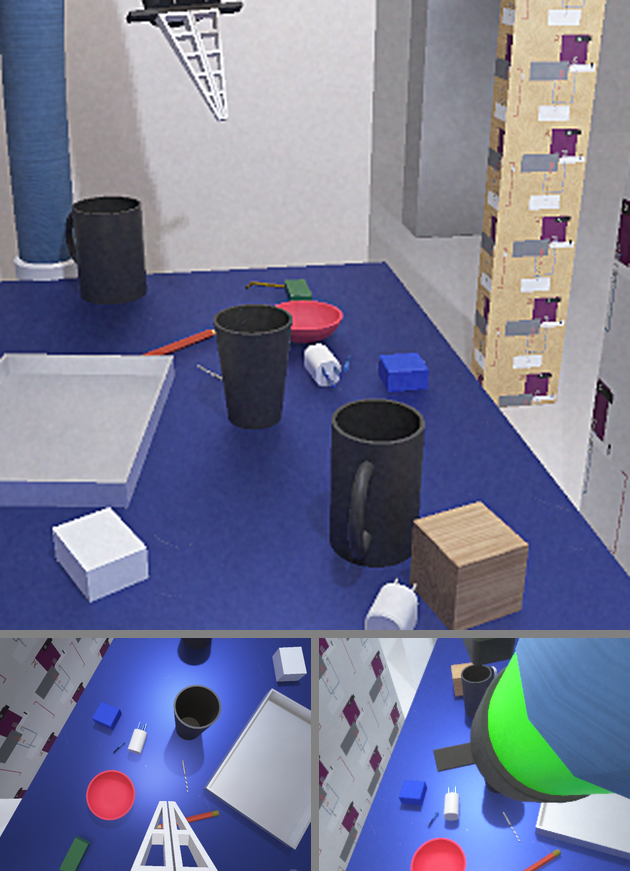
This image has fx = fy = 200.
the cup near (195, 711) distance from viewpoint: 14.5 in
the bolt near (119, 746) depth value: 15.2 in
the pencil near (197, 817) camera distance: 13.8 in
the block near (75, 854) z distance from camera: 13.4 in
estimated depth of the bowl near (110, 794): 14.5 in
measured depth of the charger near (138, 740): 14.3 in
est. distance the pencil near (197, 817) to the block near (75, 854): 8.7 in
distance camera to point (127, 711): 16.0 in
